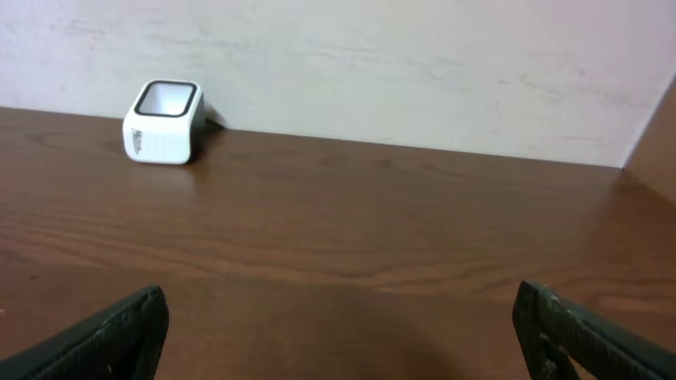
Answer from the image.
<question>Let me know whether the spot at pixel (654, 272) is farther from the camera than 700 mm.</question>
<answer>no</answer>
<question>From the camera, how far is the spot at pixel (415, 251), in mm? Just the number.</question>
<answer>373</answer>
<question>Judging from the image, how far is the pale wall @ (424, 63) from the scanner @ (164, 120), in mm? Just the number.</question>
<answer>398</answer>
